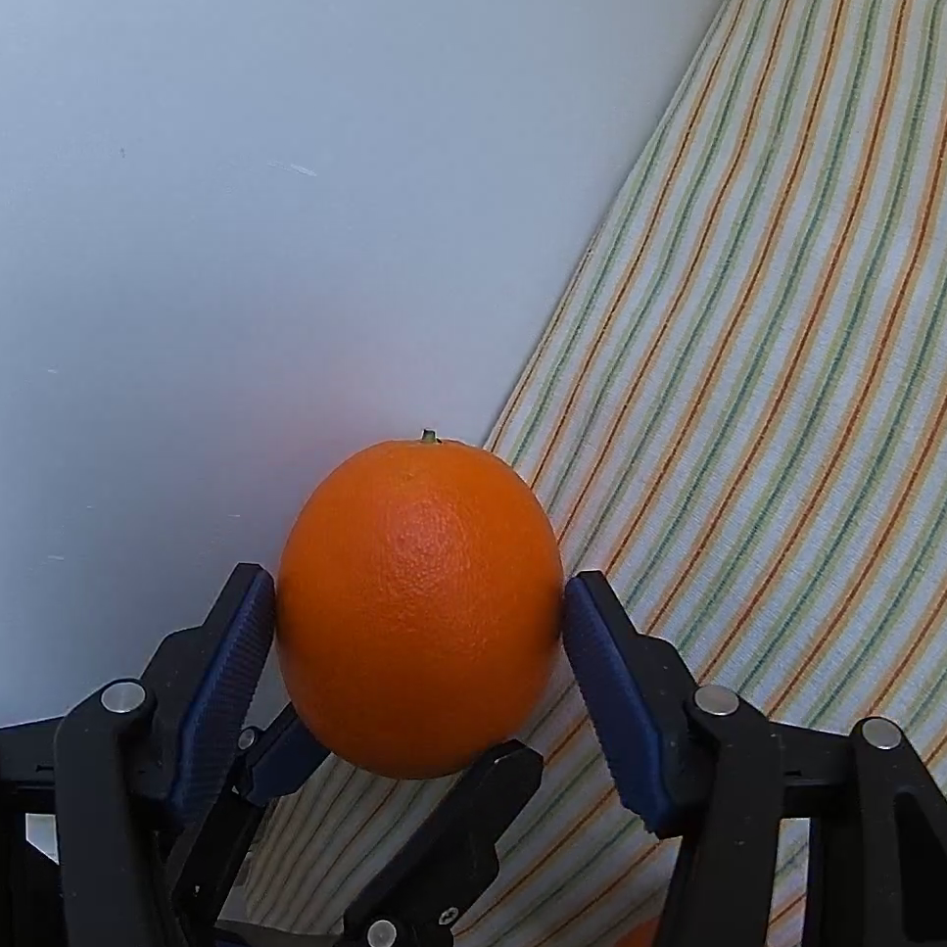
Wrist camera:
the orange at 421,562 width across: 5 centimetres
